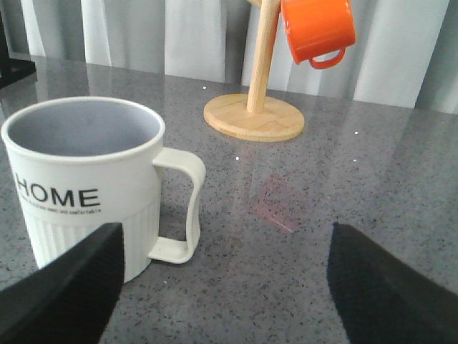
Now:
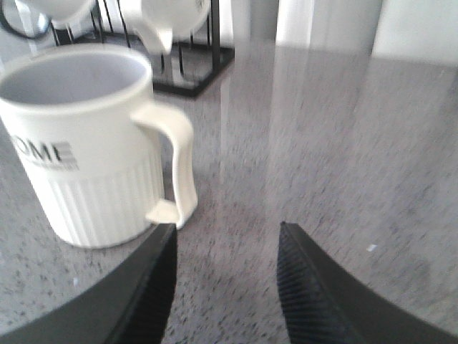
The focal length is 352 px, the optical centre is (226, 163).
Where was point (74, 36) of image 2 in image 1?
out of view
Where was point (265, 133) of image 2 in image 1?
hidden
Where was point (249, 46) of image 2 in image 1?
[56, 59]
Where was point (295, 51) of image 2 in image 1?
[97, 65]
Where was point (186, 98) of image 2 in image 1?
out of view
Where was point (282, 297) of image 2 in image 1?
on the gripper
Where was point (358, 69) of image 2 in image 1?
[143, 79]
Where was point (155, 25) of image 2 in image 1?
out of view
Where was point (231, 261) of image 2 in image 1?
out of view
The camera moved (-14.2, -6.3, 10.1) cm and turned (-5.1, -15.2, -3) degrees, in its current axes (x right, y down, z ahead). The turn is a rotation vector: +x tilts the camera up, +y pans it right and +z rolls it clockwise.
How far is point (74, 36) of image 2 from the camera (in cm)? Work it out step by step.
In image 1: out of view, so can't triangulate
Depth ≈ 48.6 cm
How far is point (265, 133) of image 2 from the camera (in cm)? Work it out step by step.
In image 1: hidden, so can't triangulate
Depth ≈ 33.2 cm
